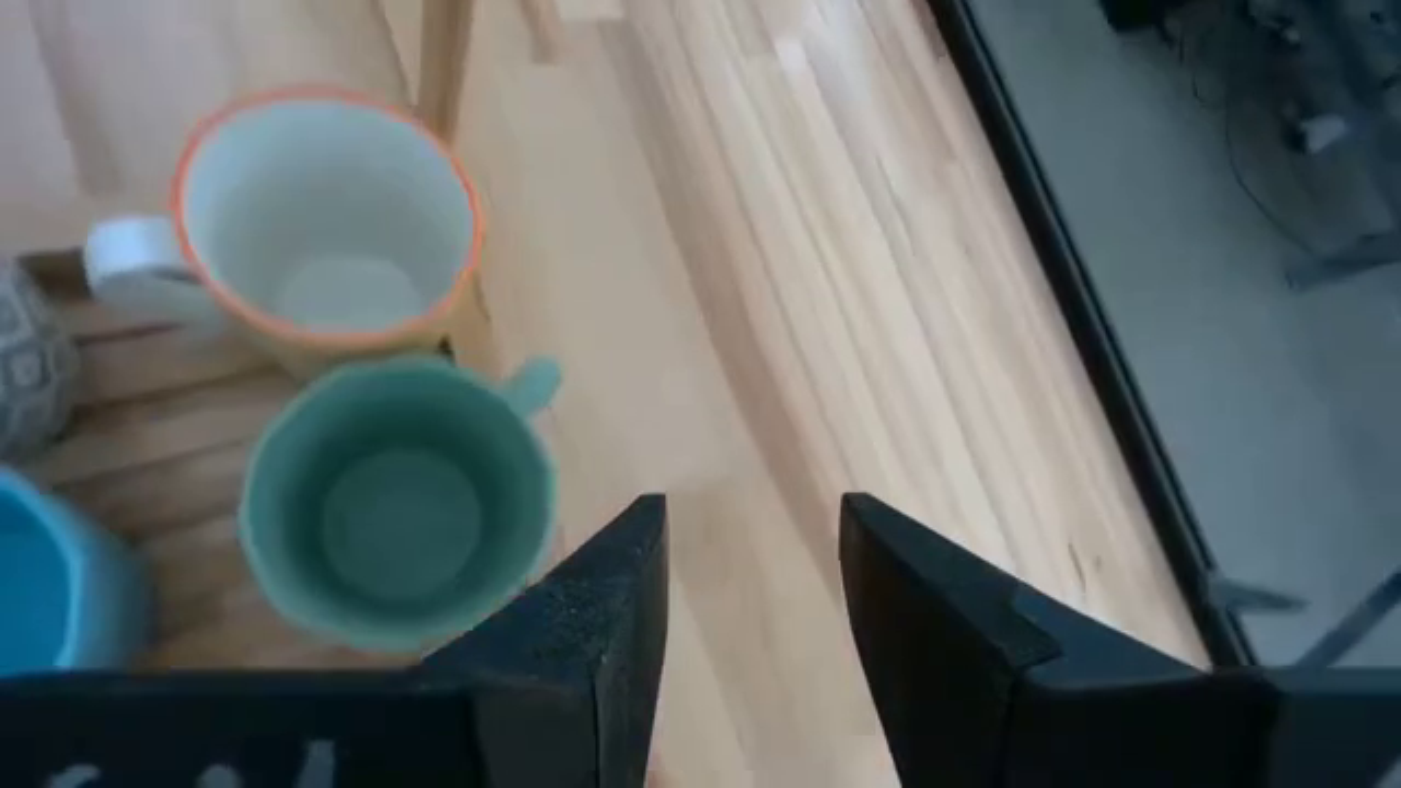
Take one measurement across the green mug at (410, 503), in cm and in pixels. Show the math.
Actual size ≈ 8.7 cm
Endpoints: (242, 500), (552, 506)
Size in pixels = √((552 - 242)² + (506 - 500)²) = 310 px
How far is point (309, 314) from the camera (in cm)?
30.2
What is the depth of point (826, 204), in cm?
44.3
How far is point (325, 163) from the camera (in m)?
0.24
